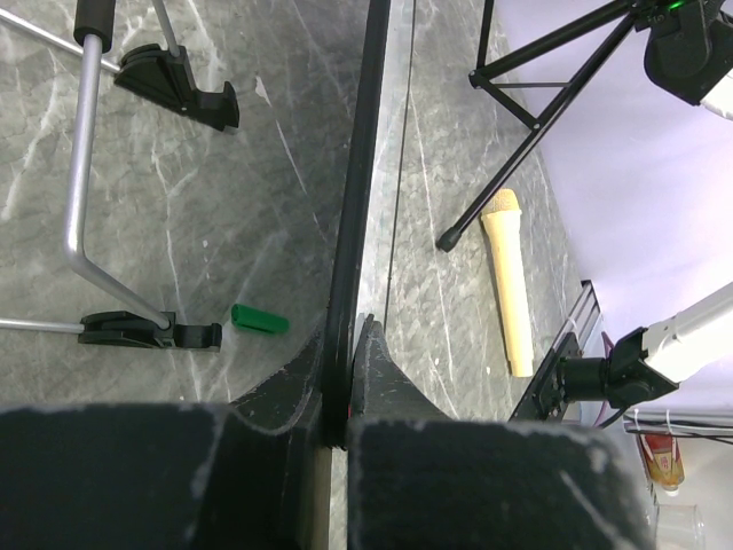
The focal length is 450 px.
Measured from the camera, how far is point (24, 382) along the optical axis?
20.6 cm

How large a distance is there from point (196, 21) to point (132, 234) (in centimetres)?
16.4

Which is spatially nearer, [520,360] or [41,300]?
[41,300]

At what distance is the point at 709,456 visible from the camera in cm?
90.7

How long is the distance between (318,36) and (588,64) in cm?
27.7

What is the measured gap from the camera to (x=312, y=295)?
1.134ft

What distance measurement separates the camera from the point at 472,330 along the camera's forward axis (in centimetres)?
51.4

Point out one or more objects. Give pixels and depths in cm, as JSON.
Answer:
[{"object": "green cap", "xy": [260, 320], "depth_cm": 30.1}]

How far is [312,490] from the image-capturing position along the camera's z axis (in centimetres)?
6.6

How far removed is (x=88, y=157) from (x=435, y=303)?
1.247 ft

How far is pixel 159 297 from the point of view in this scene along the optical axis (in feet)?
0.85

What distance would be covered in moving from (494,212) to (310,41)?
0.29m

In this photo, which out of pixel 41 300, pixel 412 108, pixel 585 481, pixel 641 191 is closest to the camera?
pixel 585 481

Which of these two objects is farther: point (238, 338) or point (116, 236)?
point (238, 338)

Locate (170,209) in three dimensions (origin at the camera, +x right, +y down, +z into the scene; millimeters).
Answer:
(-119, -42, 272)

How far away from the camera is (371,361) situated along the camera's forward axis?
10.3 cm

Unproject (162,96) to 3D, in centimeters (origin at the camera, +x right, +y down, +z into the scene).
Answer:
(-12.3, -11.0, 26.9)

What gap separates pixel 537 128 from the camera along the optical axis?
46.6 centimetres
